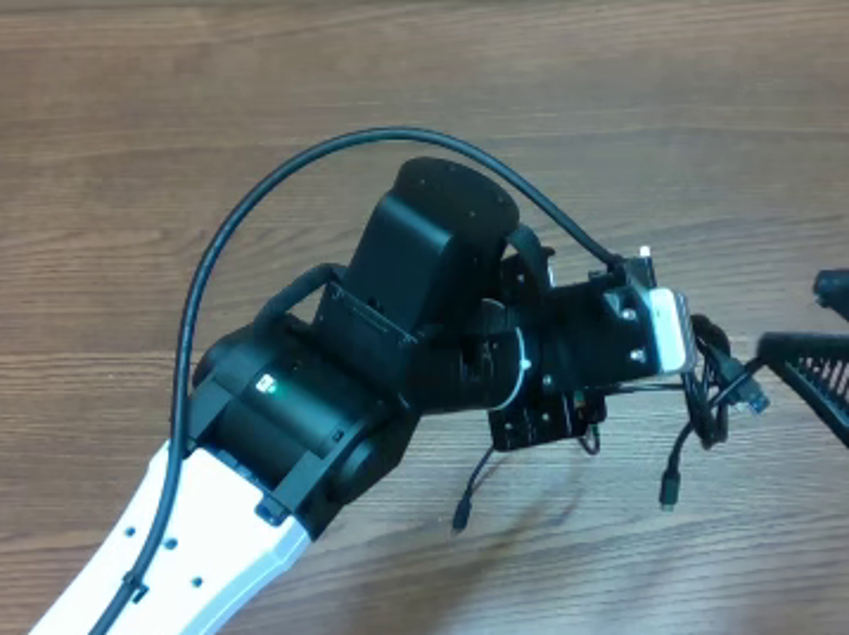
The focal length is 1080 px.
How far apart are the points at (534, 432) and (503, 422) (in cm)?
2.6
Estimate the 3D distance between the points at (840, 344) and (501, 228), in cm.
19.2
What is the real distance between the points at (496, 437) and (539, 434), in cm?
3.6
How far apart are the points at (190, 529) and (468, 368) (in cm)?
15.9
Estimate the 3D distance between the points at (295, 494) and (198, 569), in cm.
4.7
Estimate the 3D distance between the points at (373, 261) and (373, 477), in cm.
9.3
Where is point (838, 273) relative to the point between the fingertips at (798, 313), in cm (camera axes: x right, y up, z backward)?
2.8, 2.4, -1.7
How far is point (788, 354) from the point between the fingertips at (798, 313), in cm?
4.5
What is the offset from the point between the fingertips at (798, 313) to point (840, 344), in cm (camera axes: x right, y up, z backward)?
0.4, -1.8, 5.7
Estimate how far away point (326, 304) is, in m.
0.48
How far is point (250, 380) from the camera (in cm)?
44.3
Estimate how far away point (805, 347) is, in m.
0.55
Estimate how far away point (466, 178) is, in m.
0.48
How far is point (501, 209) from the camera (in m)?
0.47
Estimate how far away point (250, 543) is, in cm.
42.0
